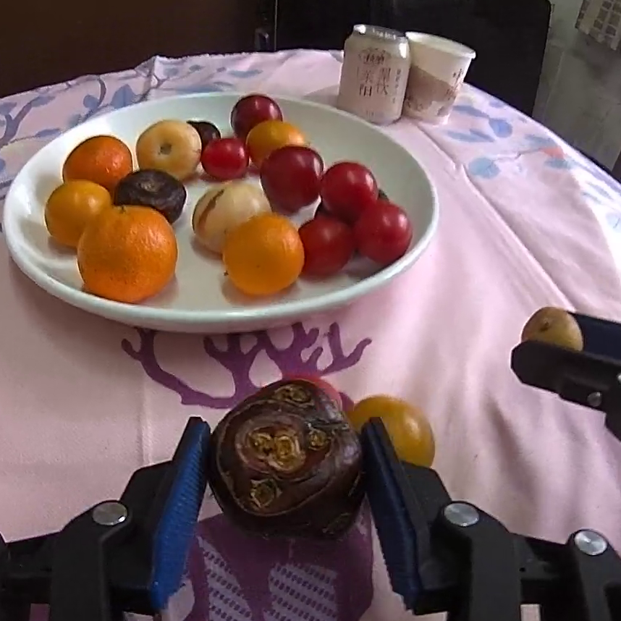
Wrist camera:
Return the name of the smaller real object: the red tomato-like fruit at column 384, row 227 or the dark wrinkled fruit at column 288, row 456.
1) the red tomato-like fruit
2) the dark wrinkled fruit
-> 1)
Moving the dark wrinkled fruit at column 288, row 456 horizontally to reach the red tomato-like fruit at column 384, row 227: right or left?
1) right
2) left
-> 1)
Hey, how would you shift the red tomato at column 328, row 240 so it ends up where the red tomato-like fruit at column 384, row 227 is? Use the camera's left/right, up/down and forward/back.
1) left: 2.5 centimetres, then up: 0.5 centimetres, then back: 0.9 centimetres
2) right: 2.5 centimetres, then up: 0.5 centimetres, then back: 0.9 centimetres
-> 2)
